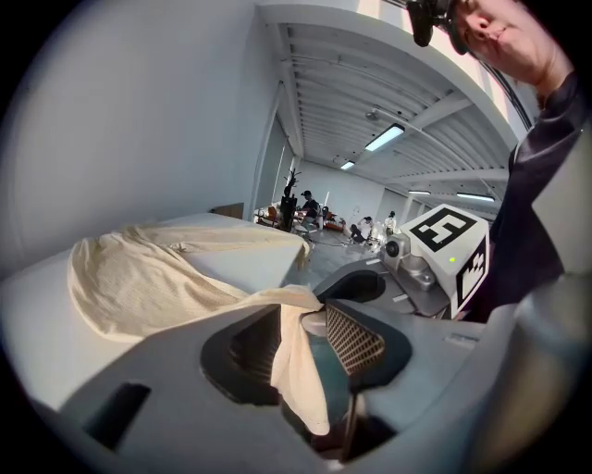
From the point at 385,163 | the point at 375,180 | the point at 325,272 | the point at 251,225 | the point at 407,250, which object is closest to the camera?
the point at 407,250

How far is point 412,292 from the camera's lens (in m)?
0.097

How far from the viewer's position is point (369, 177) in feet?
14.251

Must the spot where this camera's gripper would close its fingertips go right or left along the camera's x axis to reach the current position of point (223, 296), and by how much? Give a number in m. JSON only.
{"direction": "left", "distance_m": 0.152}

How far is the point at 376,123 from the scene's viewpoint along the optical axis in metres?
1.940

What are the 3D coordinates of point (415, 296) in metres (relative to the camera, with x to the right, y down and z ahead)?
(0.097, 0.051, 0.092)

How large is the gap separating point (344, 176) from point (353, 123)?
2.451 metres

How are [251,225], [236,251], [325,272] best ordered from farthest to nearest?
[325,272], [251,225], [236,251]

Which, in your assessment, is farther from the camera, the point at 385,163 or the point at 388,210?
the point at 388,210

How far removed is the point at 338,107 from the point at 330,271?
9.789 feet

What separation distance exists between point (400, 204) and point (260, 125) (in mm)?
5009

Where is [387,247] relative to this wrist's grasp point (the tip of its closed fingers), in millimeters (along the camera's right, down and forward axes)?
(86, -40, 26)

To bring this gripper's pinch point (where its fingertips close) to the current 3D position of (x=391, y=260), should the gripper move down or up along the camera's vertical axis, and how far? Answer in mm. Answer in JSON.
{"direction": "up", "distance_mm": 27}

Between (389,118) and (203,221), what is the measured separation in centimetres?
288.1

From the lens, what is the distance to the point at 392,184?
4264 millimetres

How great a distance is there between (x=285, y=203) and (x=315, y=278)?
1.883 metres

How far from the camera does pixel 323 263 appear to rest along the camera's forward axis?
2841 mm

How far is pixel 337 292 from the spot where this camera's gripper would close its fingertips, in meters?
0.054

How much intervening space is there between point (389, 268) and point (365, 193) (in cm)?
509.9

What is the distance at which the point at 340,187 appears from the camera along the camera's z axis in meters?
4.650

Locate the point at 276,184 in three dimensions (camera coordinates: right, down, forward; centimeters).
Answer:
(-61.8, -132.8, 349.8)

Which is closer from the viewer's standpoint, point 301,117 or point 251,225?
point 251,225

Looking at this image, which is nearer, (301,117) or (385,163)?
(301,117)

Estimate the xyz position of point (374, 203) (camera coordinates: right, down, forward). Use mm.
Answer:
(2556, -1116, 4434)

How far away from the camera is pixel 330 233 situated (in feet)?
16.977

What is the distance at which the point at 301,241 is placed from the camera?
0.617 metres

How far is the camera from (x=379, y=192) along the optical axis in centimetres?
435.7
